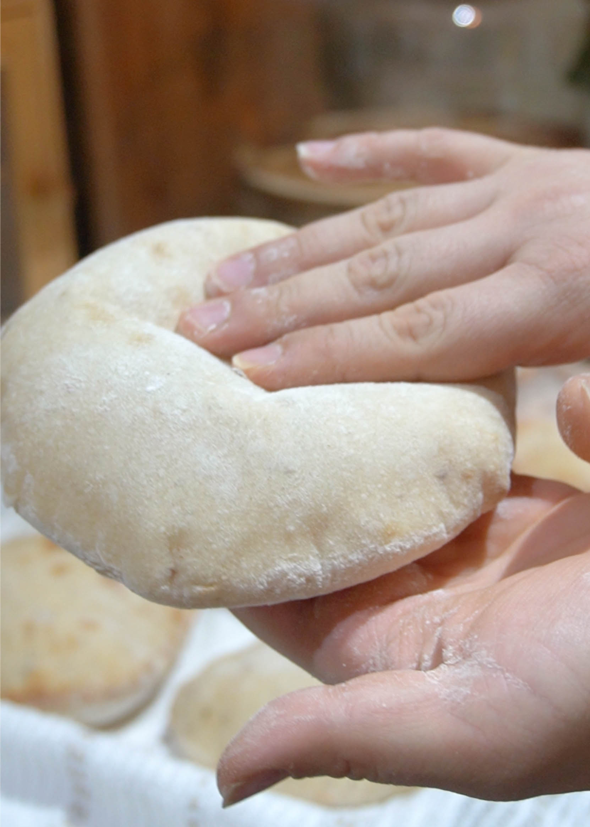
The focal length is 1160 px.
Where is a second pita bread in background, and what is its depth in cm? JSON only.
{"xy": [238, 704], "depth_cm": 66.6}
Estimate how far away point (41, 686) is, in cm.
67.5
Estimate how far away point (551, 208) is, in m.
0.511
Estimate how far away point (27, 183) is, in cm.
87.0
